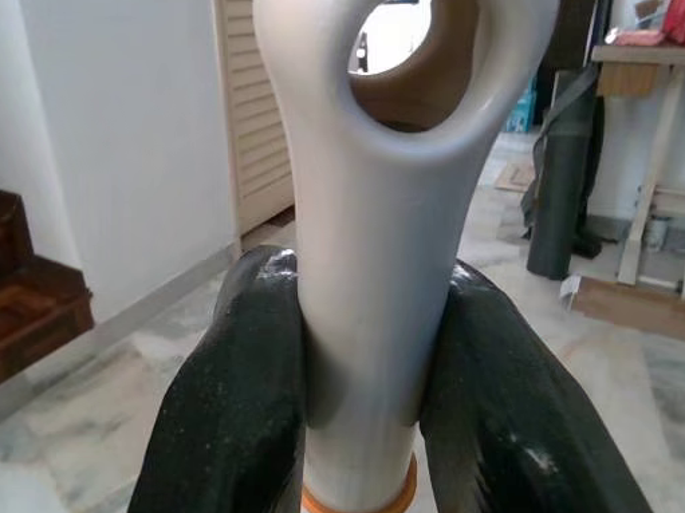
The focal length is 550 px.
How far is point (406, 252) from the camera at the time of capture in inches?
2.61

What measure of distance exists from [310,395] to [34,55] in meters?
1.166

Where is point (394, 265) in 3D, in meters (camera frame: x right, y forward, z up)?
(0.006, 0.066, -0.001)

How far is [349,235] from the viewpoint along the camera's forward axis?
64 mm

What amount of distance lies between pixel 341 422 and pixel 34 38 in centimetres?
117.0

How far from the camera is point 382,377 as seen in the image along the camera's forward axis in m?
0.077

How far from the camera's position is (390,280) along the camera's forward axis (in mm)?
67

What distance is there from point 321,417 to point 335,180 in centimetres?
3.8

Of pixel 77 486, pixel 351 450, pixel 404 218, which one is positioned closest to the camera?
pixel 404 218

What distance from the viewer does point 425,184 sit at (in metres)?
0.062

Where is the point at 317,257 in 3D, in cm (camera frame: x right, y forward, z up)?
(-0.3, 6.8, 0.0)

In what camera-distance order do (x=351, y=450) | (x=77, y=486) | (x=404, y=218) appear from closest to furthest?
(x=404, y=218), (x=351, y=450), (x=77, y=486)

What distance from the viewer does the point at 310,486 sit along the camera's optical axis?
9.5cm

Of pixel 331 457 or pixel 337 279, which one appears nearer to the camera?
pixel 337 279

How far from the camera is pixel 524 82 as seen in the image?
0.216 ft

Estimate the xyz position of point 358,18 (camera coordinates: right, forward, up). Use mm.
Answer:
(2, 68, 30)

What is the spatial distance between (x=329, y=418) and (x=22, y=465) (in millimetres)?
1175

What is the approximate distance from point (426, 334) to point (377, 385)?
0.033ft

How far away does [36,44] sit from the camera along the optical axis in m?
1.001

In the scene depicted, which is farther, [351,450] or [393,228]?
[351,450]

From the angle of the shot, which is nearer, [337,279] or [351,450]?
[337,279]

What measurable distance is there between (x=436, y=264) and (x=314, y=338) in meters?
0.019

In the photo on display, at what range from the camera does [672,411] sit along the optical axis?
116.7cm
